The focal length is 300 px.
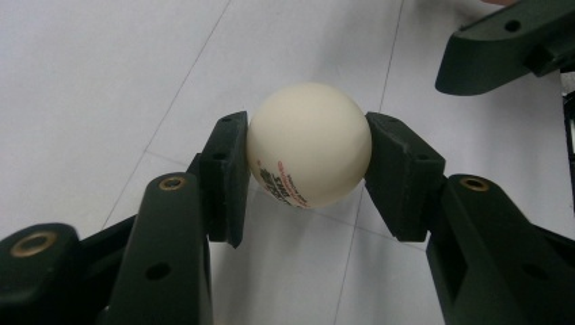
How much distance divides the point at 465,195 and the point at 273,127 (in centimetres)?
4.9

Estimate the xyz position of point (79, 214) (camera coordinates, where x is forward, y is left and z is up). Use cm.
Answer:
(10.7, 7.6, -1.9)

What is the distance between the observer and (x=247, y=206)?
0.119m

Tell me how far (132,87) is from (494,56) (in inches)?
5.21

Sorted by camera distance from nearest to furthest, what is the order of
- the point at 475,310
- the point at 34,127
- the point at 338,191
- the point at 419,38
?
the point at 475,310
the point at 338,191
the point at 34,127
the point at 419,38

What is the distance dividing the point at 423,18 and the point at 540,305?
181 millimetres

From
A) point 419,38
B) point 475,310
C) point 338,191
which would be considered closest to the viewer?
point 475,310

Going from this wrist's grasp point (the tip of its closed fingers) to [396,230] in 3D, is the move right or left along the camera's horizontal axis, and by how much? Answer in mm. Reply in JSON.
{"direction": "right", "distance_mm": 26}

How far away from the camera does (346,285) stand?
114 mm

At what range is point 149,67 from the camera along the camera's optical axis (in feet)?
0.442

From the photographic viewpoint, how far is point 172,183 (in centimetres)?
7.5

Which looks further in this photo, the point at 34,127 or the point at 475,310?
the point at 34,127

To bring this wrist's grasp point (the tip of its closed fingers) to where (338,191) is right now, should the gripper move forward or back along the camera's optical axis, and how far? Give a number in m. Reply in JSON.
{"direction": "back", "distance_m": 0.027}

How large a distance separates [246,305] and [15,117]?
0.383ft

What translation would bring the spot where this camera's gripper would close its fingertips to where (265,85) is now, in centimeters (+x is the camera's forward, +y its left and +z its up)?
(3.4, 1.5, 3.2)

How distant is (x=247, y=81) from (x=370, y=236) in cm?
9.0

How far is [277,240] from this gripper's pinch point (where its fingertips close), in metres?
0.037

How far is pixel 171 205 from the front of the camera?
66 millimetres

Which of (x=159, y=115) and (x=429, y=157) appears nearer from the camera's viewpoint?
(x=429, y=157)

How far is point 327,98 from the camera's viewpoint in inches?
3.09

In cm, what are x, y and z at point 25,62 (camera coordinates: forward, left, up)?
(12.5, 11.2, 4.3)

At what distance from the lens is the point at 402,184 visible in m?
0.078

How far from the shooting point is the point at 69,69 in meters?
0.127

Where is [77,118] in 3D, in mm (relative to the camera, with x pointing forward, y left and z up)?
(120, 86, 18)

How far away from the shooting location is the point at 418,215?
0.261ft

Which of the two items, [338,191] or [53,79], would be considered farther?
[53,79]

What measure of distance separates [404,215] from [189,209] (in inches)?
2.18
